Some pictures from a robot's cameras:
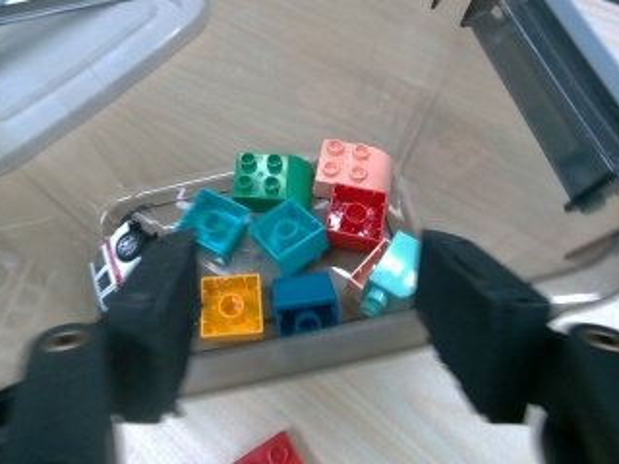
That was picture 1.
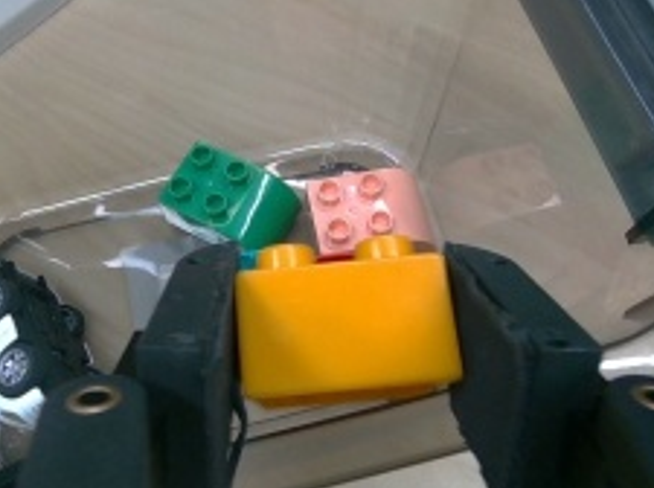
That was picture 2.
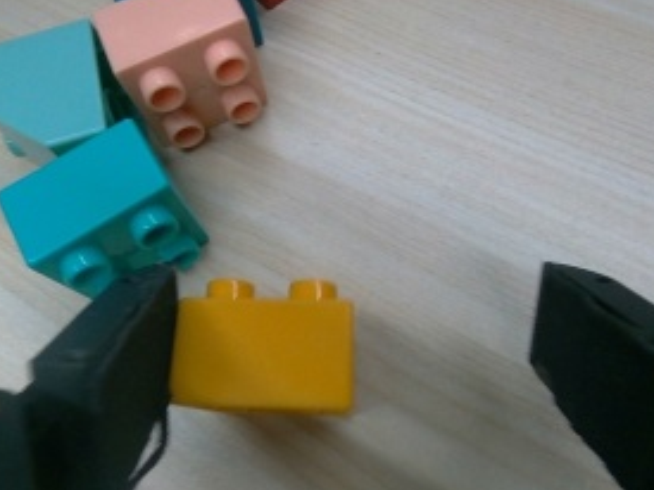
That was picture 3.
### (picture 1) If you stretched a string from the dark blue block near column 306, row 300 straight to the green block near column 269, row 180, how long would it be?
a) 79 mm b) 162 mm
a) 79 mm

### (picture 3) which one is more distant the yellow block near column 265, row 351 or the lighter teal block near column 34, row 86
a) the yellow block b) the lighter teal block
b) the lighter teal block

